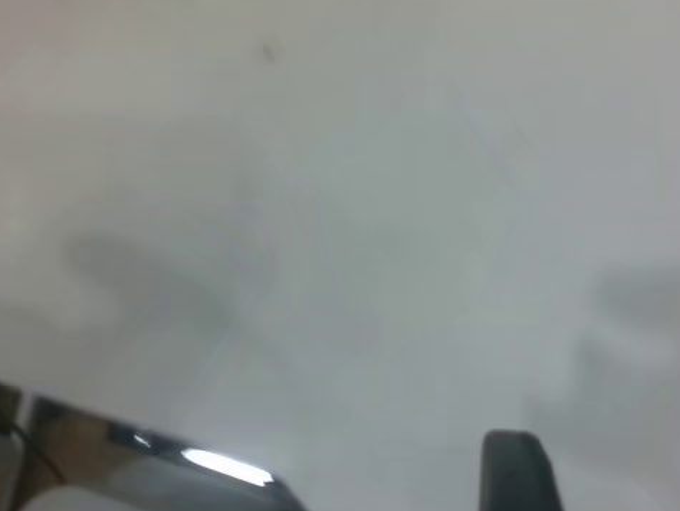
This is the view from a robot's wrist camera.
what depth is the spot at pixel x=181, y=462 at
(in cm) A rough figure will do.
53 centimetres

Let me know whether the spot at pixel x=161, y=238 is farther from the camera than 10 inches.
Yes

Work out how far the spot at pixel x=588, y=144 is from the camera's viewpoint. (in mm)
480 millimetres

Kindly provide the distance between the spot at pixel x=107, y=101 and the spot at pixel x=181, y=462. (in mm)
229 millimetres

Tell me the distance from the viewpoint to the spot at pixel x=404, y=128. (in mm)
506 millimetres

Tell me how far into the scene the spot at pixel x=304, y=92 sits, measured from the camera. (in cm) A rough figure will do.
52 centimetres

